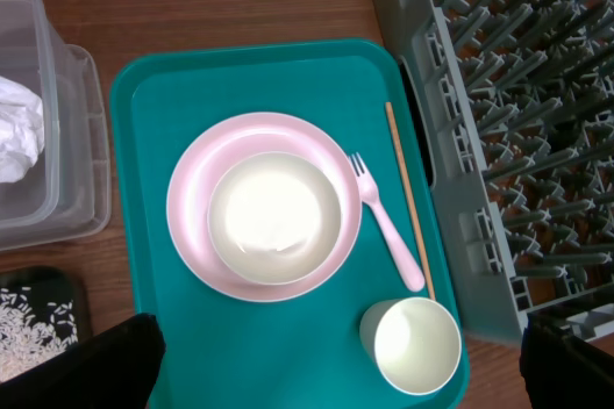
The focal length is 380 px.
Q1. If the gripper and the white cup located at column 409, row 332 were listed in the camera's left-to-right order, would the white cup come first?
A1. No

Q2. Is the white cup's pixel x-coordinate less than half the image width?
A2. No

